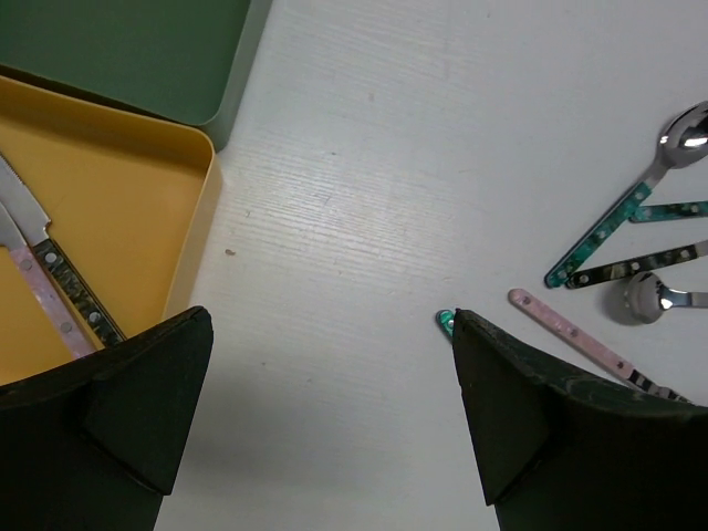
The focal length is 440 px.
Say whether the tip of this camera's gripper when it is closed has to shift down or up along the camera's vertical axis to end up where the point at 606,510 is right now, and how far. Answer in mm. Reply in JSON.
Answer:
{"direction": "down", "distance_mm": 20}

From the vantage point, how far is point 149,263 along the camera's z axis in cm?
28.8

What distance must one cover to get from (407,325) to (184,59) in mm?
244

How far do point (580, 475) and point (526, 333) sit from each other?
0.282m

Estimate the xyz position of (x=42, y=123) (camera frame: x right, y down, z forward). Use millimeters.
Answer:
(-196, -95, 278)

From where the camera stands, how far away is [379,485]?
308 millimetres

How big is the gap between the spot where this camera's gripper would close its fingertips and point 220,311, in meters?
0.166

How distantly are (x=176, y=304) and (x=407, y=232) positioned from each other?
0.166m

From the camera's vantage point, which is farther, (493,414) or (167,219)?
(167,219)

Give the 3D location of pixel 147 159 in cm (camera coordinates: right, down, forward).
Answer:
(-13.3, -7.4, 29.0)

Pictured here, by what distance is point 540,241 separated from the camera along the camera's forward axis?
1.103 feet

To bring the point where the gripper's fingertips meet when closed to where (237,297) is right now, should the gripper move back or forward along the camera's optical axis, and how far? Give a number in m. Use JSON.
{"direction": "forward", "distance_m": 0.148}

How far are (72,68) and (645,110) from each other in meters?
0.438

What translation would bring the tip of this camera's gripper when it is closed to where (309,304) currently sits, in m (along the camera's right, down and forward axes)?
(-0.020, 0.008, 0.155)

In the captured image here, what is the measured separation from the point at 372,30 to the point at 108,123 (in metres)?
0.196

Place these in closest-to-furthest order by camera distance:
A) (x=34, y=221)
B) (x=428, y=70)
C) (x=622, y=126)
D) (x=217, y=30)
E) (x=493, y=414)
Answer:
(x=493, y=414) < (x=34, y=221) < (x=217, y=30) < (x=428, y=70) < (x=622, y=126)

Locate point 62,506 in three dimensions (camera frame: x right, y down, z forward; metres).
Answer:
(-0.049, 0.041, 0.075)

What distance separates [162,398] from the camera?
110 mm

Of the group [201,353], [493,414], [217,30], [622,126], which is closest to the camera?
[493,414]

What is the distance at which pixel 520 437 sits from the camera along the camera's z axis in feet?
0.298

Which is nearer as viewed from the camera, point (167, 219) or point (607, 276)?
point (167, 219)

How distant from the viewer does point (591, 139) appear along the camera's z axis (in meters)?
0.348

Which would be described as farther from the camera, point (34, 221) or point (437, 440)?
point (437, 440)

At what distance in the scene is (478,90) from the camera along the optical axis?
0.334 metres

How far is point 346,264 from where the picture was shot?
1.018 ft

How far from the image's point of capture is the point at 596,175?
0.347 metres

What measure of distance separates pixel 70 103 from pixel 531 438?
0.899ft
